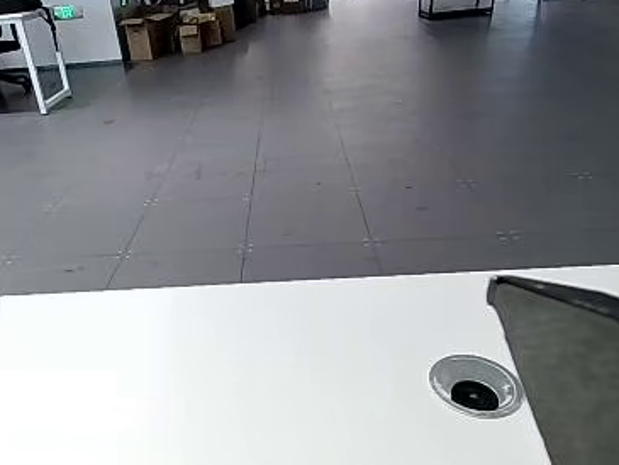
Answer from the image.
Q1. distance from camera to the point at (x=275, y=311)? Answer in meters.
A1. 0.491 meters.

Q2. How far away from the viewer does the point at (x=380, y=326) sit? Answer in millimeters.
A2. The depth is 462 millimeters.

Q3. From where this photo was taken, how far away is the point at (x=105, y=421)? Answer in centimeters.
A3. The point at (x=105, y=421) sits about 37.6 centimeters away.

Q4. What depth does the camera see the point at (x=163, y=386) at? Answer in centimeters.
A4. The depth is 40.6 centimeters.

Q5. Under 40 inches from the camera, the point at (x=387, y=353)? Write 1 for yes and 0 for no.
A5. 1

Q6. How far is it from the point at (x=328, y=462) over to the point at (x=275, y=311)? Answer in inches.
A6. Just about 7.2 inches.

